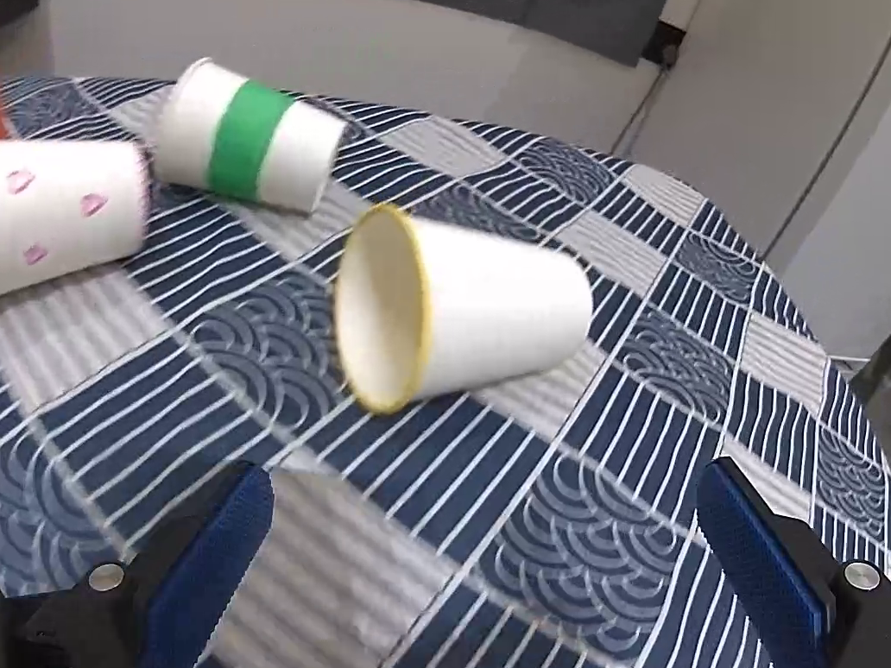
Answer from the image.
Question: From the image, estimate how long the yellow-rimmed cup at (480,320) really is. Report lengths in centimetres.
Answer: approximately 10.4 centimetres

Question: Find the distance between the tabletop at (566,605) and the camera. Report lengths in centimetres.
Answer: approximately 17.1 centimetres

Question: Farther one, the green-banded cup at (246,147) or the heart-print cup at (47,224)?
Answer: the green-banded cup

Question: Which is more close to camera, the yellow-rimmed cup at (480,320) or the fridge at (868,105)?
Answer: the yellow-rimmed cup

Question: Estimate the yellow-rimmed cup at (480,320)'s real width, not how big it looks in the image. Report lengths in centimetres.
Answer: approximately 6.2 centimetres

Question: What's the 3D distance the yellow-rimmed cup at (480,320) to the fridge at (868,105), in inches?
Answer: approximately 26.4 inches

